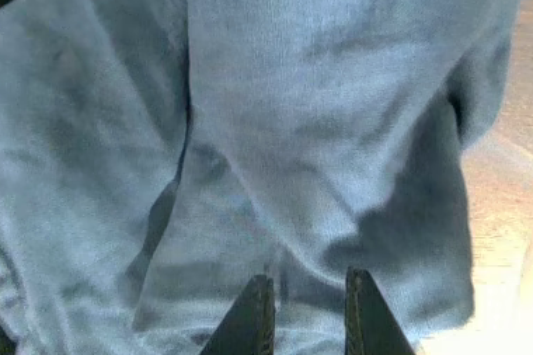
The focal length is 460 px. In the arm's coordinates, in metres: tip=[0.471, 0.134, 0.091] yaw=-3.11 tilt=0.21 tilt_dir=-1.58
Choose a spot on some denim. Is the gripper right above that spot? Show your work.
Denim: pixel (222, 100)
Going straight down, the gripper lands at: (290, 222)
Offset right in the image ≈ -0.020 m
Offset up in the image ≈ 0.036 m
Image right, in the arm's axes = (cos(yaw), sin(yaw)) = (cos(-3.11), sin(-3.11)) = (-1.000, -0.032)
Image up, in the arm's axes = (-sin(yaw), cos(yaw)) = (0.032, -1.000)
Move = offset right × image right + offset up × image up = -0.020 × (-1.000, -0.032) + 0.036 × (0.032, -1.000) = (0.021, -0.035) m
Target = tip + move = (0.471, 0.134) + (0.021, -0.035) = (0.492, 0.099) m
Distance to move = √(0.021² + (-0.035)²) = 0.041 m
Lined up (within 0.02 m)? 0.041 ≥ 0.02, so no
